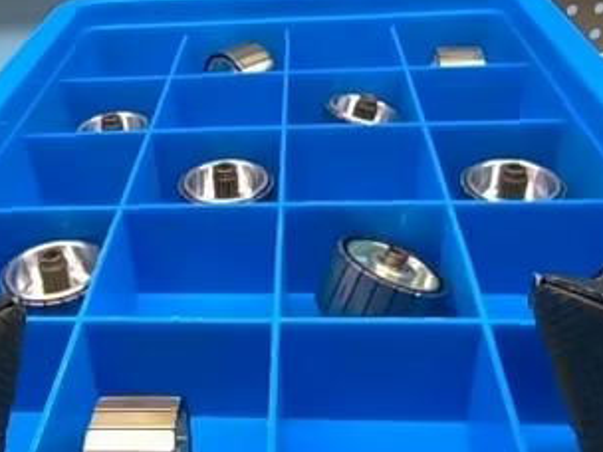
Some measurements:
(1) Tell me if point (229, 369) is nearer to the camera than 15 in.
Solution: Yes
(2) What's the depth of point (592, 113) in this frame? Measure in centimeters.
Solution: Looks like 26.7 cm.
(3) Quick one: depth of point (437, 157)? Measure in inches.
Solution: Approximately 11.3 in.
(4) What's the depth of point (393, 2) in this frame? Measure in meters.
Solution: Maybe 0.373 m.
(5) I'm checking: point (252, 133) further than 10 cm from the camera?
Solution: Yes
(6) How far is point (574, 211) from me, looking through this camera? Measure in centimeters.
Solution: I'd estimate 24.2 cm.
